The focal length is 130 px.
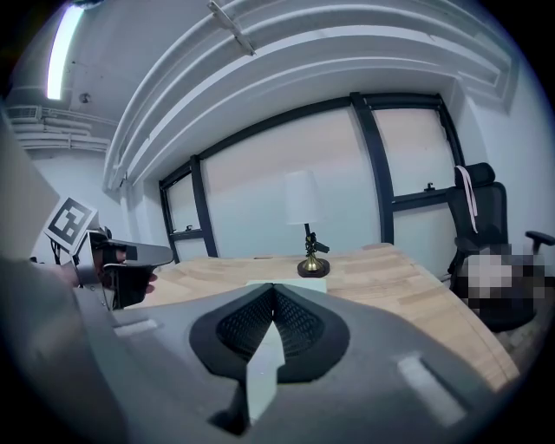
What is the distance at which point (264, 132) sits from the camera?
3.256 feet

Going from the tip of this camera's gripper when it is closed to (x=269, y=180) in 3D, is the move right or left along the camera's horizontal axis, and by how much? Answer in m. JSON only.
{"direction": "left", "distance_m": 0.051}

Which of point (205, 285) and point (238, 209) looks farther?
point (238, 209)

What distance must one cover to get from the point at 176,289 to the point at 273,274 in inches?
17.73

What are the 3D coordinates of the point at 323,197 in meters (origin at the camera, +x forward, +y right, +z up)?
(0.915, 0.345, 0.172)

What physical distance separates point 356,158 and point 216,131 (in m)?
1.144

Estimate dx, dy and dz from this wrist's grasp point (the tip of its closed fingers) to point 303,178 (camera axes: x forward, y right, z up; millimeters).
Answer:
(283, 89, 185)

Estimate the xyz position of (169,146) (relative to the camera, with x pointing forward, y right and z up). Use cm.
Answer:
(101.3, -109.0, 76.5)

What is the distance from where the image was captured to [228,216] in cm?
123.6

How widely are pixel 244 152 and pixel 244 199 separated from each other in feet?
1.398

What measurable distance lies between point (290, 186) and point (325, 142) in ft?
2.372

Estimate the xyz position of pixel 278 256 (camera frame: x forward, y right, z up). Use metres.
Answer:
(0.704, 0.013, -0.193)

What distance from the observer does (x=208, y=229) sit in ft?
4.316

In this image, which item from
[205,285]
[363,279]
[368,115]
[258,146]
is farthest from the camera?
[258,146]

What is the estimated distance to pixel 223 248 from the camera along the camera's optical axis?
1329 mm

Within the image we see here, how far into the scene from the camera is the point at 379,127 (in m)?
0.673

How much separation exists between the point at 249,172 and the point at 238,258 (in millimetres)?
732

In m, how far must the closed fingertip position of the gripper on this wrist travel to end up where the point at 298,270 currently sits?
0.409

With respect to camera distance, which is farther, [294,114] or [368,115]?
[294,114]

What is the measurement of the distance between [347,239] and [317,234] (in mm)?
224

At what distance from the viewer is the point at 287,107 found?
80.7cm

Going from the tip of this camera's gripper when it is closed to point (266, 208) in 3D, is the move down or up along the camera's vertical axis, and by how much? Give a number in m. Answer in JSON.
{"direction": "up", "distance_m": 0.156}

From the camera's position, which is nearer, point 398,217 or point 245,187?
point 398,217

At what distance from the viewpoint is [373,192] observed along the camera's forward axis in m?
0.794

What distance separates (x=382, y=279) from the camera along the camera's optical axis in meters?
0.309

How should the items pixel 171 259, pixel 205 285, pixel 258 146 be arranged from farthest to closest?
pixel 258 146 > pixel 205 285 > pixel 171 259

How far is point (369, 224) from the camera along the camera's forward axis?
0.830 m
